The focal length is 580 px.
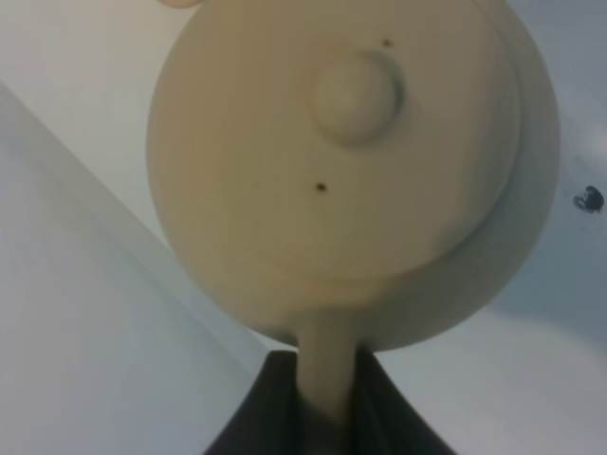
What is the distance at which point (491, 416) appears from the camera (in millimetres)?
309

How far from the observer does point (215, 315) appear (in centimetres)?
40.1

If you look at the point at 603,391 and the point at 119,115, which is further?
the point at 119,115

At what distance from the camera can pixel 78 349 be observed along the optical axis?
1.314 feet

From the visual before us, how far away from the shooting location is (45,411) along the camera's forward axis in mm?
389

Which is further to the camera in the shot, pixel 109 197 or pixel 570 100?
pixel 109 197

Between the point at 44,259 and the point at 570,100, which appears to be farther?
the point at 44,259

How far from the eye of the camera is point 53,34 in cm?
36.1

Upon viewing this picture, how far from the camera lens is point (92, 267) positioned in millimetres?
413

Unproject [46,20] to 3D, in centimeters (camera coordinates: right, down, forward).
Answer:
(-15.7, -12.6, 35.7)

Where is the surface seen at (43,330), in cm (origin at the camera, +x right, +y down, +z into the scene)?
(-17.9, 7.2, 40.1)

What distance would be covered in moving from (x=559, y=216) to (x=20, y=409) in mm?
355

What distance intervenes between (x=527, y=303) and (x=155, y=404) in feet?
0.86

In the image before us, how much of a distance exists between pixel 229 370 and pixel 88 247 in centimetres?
13.4

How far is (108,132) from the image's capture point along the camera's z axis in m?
0.38

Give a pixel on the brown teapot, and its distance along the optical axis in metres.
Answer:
(351,190), 0.101 metres

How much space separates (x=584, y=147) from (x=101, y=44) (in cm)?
26.1

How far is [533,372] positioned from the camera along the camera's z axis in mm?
269
